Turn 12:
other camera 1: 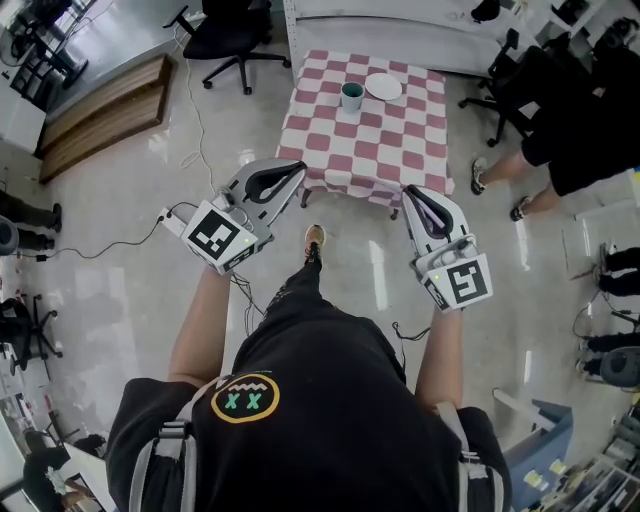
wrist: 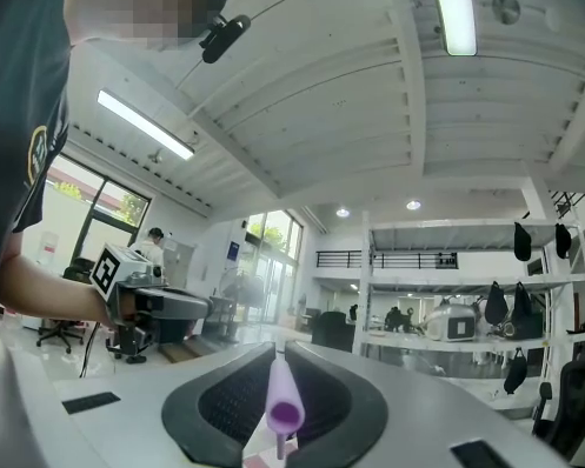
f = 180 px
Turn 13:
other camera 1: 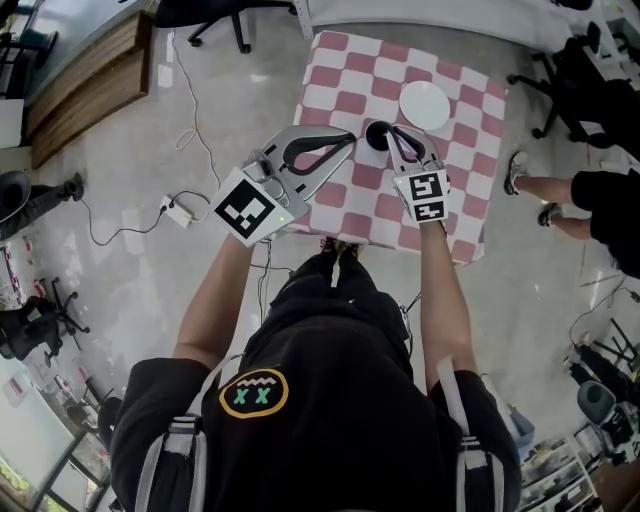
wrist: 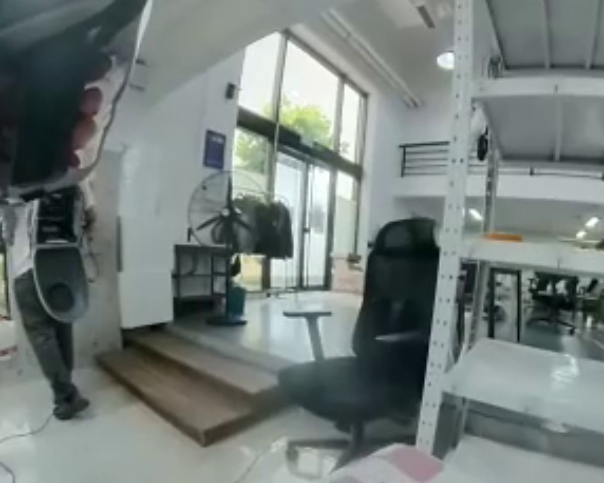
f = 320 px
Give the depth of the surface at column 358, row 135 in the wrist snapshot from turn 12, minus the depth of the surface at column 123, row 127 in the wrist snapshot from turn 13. -1.38 metres
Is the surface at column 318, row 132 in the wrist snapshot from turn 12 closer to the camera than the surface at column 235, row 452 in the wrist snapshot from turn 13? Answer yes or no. No
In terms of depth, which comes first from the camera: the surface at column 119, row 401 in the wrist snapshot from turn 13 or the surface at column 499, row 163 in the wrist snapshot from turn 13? The surface at column 499, row 163 in the wrist snapshot from turn 13
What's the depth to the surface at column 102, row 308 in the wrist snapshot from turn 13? 2.64 metres
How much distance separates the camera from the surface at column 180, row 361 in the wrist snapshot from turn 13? 2.15 metres
